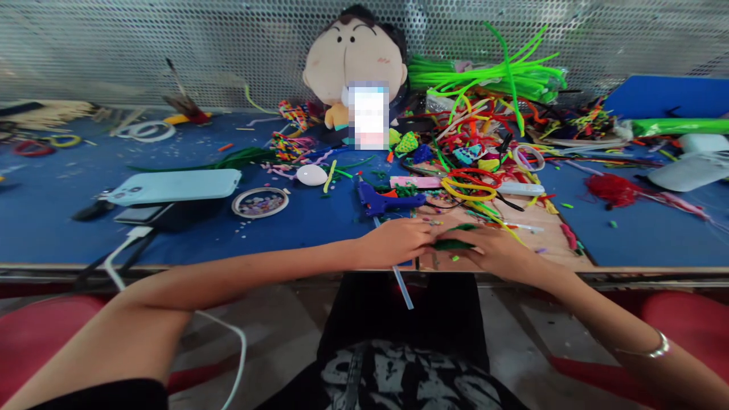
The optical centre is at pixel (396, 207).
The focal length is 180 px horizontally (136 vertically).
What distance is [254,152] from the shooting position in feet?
1.40

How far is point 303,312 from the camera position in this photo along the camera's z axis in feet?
3.14

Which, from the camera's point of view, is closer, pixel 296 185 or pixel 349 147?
pixel 296 185

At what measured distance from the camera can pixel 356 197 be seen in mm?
344

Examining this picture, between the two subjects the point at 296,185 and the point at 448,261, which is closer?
the point at 448,261

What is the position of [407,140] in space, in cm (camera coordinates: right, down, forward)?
(2.6, -20.3, 41.7)

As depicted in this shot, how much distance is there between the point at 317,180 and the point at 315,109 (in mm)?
380

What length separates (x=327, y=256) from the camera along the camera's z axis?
212 millimetres

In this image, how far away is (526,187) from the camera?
35.8cm

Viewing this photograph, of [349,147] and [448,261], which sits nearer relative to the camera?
[448,261]

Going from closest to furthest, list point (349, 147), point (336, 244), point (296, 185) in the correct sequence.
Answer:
point (336, 244), point (296, 185), point (349, 147)

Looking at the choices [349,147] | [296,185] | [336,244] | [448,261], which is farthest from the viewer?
[349,147]

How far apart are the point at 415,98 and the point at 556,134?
40.9cm

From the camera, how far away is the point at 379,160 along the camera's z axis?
0.43 meters

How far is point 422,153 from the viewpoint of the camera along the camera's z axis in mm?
410

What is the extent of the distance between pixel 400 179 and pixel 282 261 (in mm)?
265

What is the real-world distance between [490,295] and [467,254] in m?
1.12

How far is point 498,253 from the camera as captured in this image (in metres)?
0.20

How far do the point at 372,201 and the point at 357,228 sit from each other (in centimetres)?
6.7

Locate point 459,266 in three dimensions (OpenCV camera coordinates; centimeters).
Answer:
(9.2, 11.4, 26.5)

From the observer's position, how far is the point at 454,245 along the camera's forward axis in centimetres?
24.9

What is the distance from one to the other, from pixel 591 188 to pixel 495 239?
370 millimetres

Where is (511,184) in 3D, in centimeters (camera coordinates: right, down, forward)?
(22.9, -6.0, 36.1)
